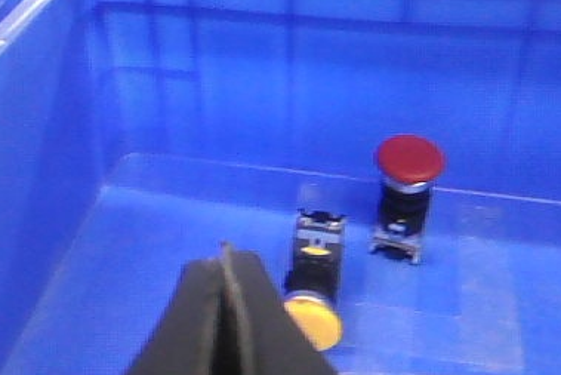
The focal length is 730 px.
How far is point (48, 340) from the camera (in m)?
0.42
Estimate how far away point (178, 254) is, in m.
0.47
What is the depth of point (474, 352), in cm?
40.6
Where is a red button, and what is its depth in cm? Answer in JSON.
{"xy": [410, 163], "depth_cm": 41.7}
